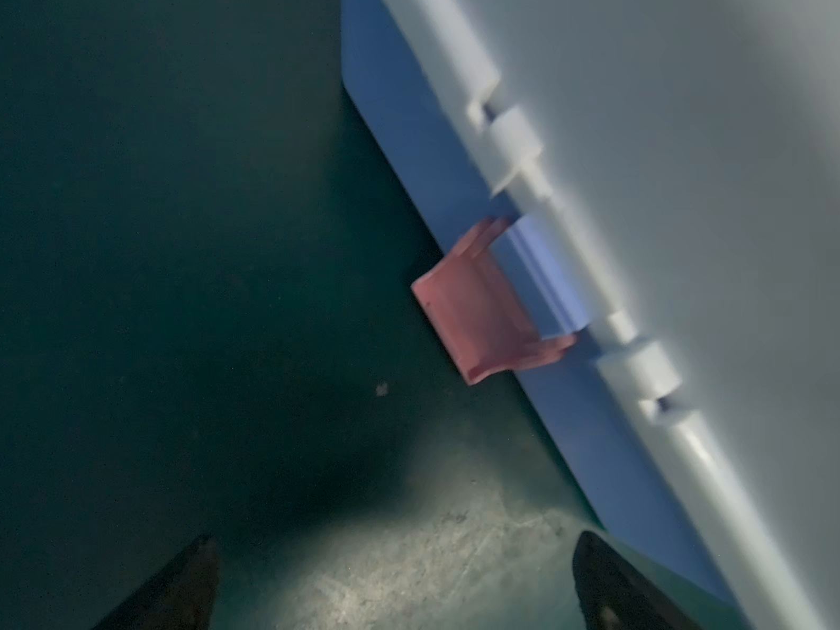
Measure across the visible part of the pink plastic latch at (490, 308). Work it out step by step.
Actual span: about 4.8 cm
Edge pixels: (454, 246), (526, 368)
Apparent span = sqrt((526 - 454)^2 + (368 - 246)^2) = 142 px
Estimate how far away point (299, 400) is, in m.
0.147
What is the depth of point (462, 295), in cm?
14.0
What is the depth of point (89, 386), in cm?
13.5
